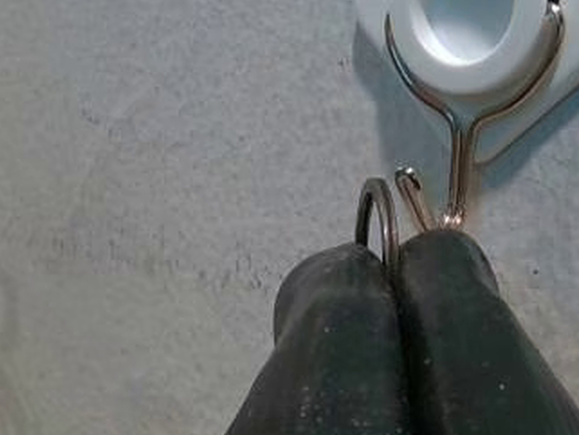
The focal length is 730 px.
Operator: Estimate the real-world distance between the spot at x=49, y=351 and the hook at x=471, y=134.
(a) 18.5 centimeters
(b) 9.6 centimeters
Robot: (a)
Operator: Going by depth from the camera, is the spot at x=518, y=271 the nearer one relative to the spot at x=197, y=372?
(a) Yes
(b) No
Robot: (a)
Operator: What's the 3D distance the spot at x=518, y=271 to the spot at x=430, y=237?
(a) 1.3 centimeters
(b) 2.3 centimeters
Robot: (b)
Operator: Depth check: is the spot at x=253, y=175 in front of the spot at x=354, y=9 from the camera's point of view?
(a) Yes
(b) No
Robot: (b)
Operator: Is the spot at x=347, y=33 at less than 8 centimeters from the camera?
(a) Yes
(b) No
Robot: (b)
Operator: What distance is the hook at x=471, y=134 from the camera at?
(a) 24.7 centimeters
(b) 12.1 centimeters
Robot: (b)
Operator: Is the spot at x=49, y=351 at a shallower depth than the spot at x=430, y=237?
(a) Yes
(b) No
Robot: (b)
